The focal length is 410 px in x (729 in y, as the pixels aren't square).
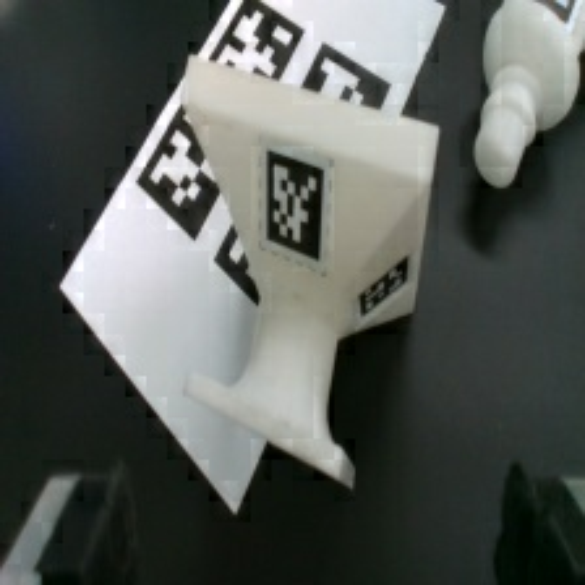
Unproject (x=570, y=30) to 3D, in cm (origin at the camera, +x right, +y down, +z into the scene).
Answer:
(12.4, -6.6, 18.6)

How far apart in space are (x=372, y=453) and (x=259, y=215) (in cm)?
8.0

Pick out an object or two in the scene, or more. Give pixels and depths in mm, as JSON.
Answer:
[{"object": "marker board", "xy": [118, 288], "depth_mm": 225}]

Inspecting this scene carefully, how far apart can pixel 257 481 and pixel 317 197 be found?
3.33 inches

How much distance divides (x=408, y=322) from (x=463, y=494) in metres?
0.049

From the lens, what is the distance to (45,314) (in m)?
0.227

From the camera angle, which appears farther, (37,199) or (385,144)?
(37,199)

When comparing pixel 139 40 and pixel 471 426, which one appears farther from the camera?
pixel 139 40

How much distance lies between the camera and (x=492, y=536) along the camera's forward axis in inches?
6.54

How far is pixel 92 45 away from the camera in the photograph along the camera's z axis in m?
0.292

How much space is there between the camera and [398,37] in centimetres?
25.6

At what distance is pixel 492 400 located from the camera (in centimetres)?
18.2

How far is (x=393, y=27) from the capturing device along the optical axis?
0.851 feet

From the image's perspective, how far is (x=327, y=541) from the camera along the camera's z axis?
0.568ft

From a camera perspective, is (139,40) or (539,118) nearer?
(539,118)

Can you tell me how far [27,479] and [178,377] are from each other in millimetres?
76

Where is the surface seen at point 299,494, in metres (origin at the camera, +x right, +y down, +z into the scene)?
(0.001, 0.051, 0.180)

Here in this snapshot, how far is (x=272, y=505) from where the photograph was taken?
0.591ft
